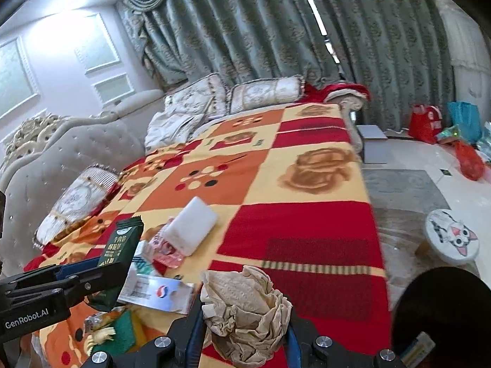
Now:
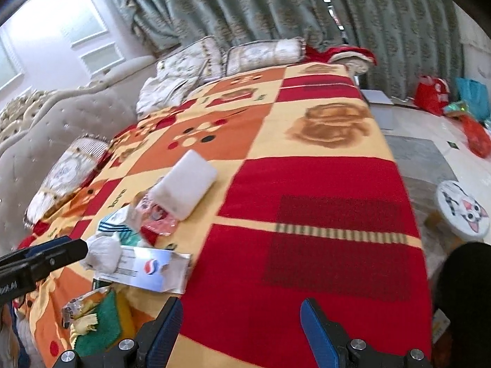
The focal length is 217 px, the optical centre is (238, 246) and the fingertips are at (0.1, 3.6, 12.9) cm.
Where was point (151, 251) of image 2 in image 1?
[162, 279]
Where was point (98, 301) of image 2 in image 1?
[115, 317]
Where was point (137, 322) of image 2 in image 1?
[148, 336]
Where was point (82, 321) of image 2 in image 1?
[101, 332]
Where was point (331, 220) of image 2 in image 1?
[308, 257]
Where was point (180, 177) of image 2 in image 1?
[187, 221]
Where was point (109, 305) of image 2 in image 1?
[125, 321]
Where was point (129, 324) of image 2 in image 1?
[141, 337]
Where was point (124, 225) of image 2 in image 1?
[140, 257]
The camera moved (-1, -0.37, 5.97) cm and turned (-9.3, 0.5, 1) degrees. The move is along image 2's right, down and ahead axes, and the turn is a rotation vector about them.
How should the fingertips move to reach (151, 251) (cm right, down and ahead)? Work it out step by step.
Match in image 1: (162, 279)
Lens distortion: too large to triangulate
Depth by eye ~ 22.4 cm
Right of the camera ~ -9.5 cm
Down from the camera ~ 0.5 cm
Offset = (right, down, depth) - fingertips = (-9.5, 0.5, 22.4) - (0.1, 3.6, 12.9) = (-9.6, -3.1, 9.5) cm
Between the fingers? no
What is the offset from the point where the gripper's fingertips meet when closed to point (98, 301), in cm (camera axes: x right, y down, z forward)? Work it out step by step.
Match in image 1: (115, 317)
Lens distortion: too large to triangulate
Depth by eye ~ 22.0 cm
Right of the camera ~ -17.1 cm
Down from the camera ~ 6.7 cm
Offset = (right, down, depth) - fingertips = (-17.1, 6.7, 22.0) - (0.1, 3.6, 12.9) = (-17.2, 3.1, 9.1) cm
Between the fingers? no
